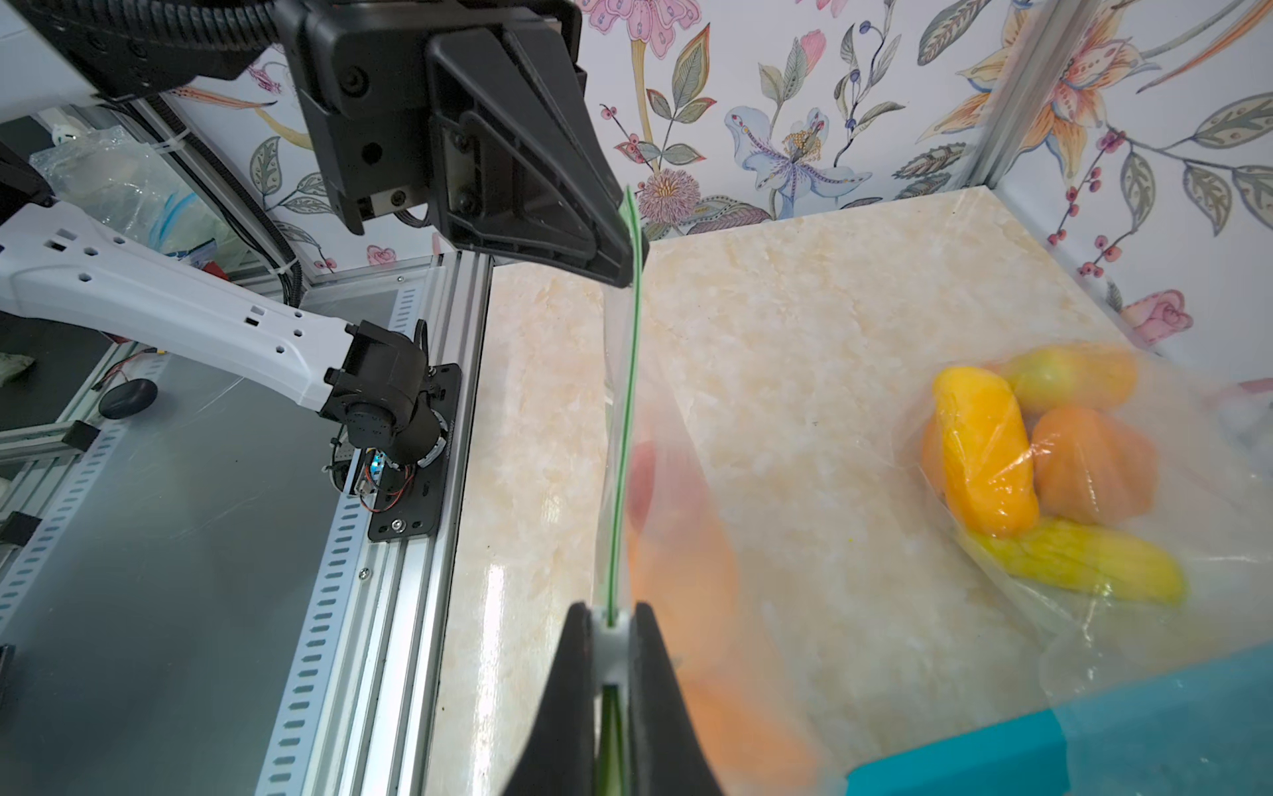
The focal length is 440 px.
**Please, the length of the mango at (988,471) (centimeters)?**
11.3 cm

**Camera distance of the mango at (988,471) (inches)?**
11.4 in

